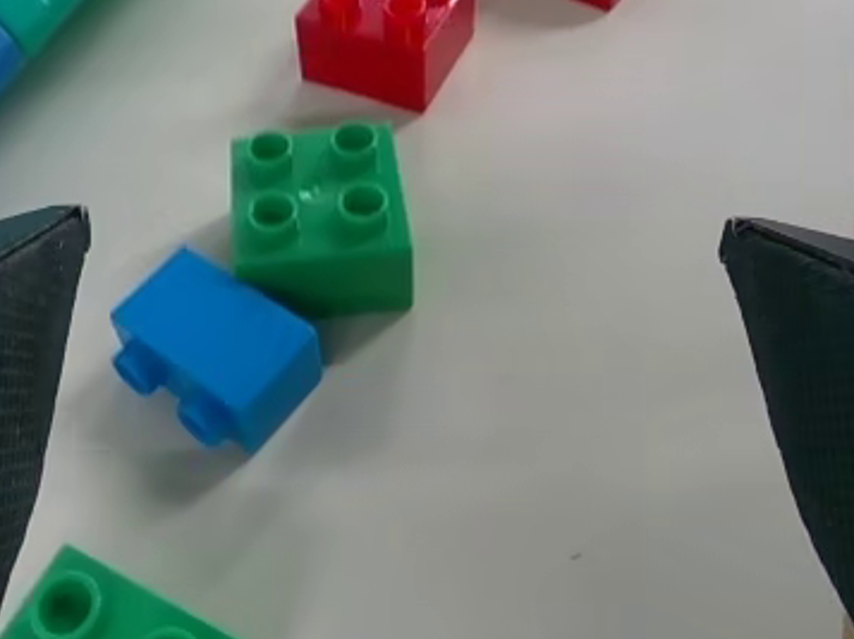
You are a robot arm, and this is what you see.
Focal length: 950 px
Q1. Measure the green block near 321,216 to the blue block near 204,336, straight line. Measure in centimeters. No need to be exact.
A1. Straight line: 3cm.

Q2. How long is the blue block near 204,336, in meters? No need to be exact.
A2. I'd guess 0.03m.

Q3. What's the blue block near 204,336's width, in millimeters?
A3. roughly 22mm

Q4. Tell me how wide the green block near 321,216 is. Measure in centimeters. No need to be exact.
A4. Somewhere near 3cm.

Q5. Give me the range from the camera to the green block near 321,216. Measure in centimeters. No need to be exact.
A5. It's roughly 17cm from the lens.

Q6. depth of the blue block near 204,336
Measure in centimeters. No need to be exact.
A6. Close to 16cm.

